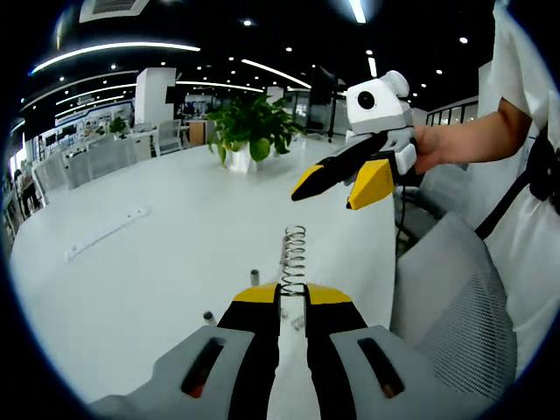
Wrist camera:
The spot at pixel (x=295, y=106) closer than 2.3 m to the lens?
no
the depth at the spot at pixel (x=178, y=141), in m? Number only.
2.61
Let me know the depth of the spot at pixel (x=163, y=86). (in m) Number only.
3.71
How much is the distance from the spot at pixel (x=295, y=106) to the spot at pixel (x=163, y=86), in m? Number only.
4.31
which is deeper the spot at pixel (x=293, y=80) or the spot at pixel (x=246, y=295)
spot at pixel (x=293, y=80)
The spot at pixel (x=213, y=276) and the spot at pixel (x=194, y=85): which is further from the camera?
spot at pixel (x=194, y=85)
